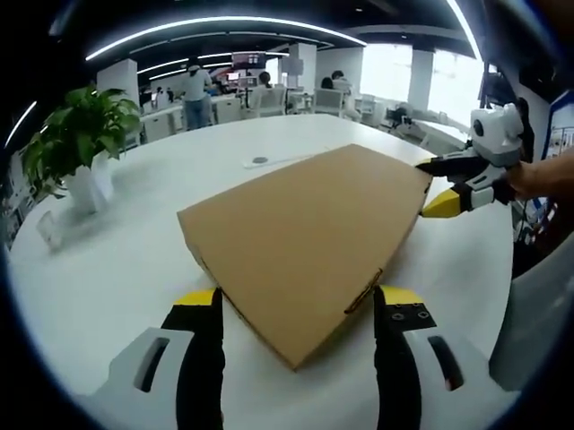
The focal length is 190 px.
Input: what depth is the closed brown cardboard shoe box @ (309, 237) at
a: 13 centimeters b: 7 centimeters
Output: a
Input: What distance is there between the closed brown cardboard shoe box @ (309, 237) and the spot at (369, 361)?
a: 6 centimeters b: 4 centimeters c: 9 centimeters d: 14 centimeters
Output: d
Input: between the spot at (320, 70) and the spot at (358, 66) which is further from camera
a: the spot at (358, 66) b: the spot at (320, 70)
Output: b
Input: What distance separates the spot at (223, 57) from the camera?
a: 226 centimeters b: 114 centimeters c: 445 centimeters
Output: c
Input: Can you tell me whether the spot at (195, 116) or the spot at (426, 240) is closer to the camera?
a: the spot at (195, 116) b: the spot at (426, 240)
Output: b
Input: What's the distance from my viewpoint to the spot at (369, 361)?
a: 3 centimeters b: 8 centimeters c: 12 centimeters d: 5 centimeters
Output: c
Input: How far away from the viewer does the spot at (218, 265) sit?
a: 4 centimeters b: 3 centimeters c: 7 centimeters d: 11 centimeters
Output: d
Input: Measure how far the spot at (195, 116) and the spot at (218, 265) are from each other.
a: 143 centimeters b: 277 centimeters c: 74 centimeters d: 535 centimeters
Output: b
